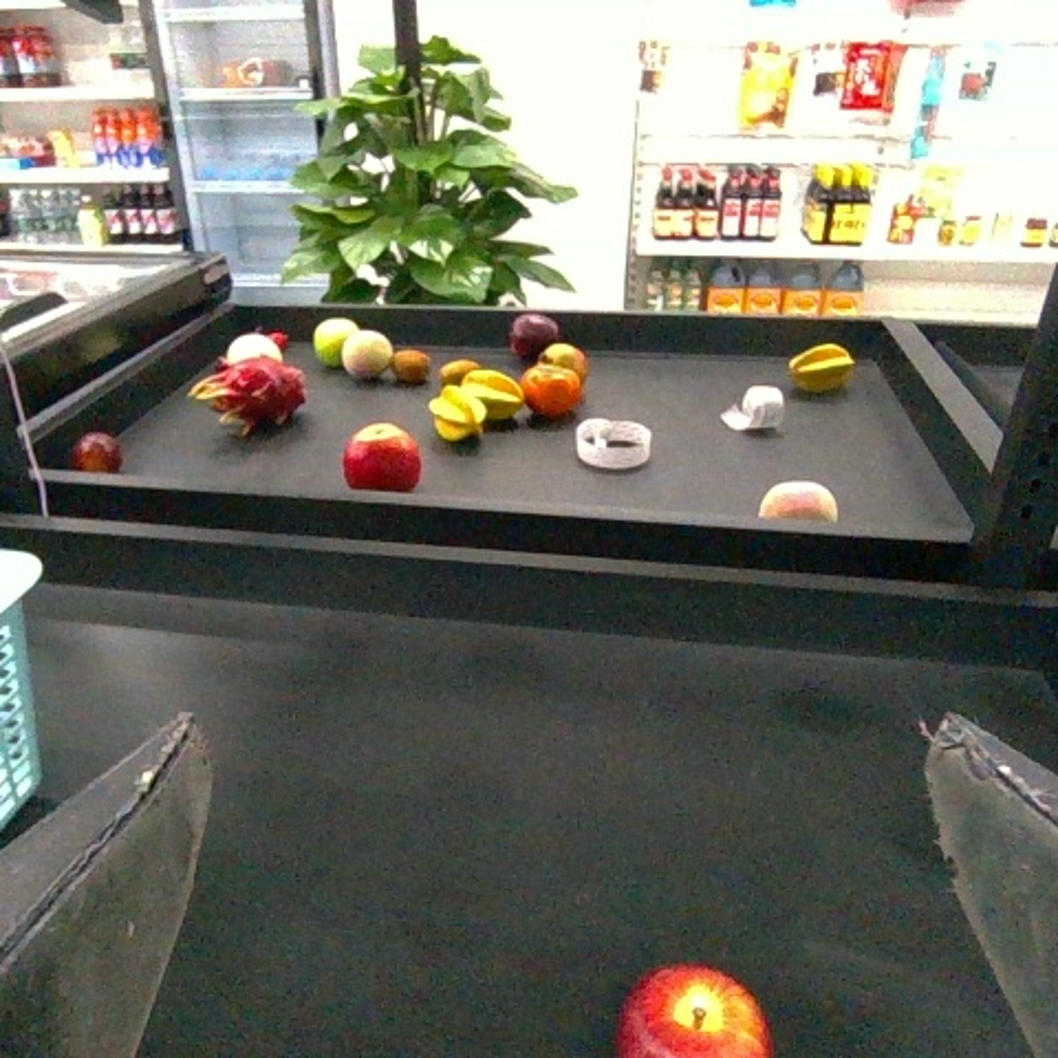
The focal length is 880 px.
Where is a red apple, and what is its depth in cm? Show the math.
Pixel: (693, 1015)
Edges: (622, 1011), (761, 1011)
Apparent size = 761 - 622 = 139 px
Actual size: about 7.2 cm
Depth = focal length * actual size / apparent size = 880 * 7.2 / 139 = 45.6 cm
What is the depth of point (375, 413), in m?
1.318
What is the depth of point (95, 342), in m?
1.342
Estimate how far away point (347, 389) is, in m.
1.415
